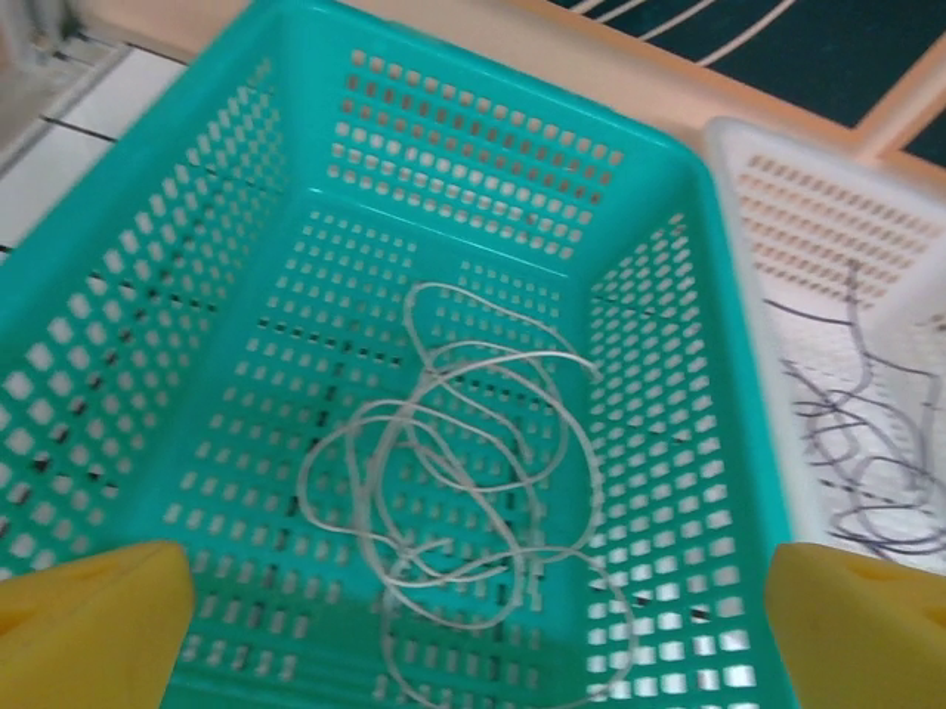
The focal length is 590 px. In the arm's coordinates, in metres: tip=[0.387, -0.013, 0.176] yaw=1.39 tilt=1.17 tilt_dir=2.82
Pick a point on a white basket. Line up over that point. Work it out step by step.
White basket: at (809, 214)
Spot straight below the gripper: below the image
Offset right in the image ≈ 0.286 m
Offset up in the image ≈ 0.316 m
Image right, in the arm's axes = (cos(yaw), sin(yaw)) = (cos(1.39), sin(1.39)) = (0.180, 0.984)
Image up, in the arm's axes = (-sin(yaw), cos(yaw)) = (-0.984, 0.180)
Move = offset right * image right + offset up * image up = 0.286 * (0.180, 0.984) + 0.316 * (-0.984, 0.180) = (-0.259, 0.338) m
New position = tip + move = (0.387, -0.013) + (-0.259, 0.338) = (0.128, 0.325) m
Distance to move = sqrt((-0.259)^2 + 0.338^2) = 0.426 m
Lined up before the move (within 0.02 m)? 0.426 >= 0.02, so no
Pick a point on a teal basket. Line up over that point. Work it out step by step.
Teal basket: at (201, 306)
Spot straight below the gripper: below the image
Offset right in the image ≈ -0.087 m
Offset up in the image ≈ 0.154 m
Image right, in the arm's axes = (cos(yaw), sin(yaw)) = (cos(1.39), sin(1.39)) = (0.180, 0.984)
Image up, in the arm's axes = (-sin(yaw), cos(yaw)) = (-0.984, 0.180)
Move = offset right * image right + offset up * image up = -0.087 * (0.180, 0.984) + 0.154 * (-0.984, 0.180) = (-0.167, -0.058) m
New position = tip + move = (0.387, -0.013) + (-0.167, -0.058) = (0.220, -0.071) m
Distance to move = sqrt((-0.167)^2 + (-0.058)^2) = 0.177 m
Lined up before the move (within 0.02 m)? 0.177 >= 0.02, so no
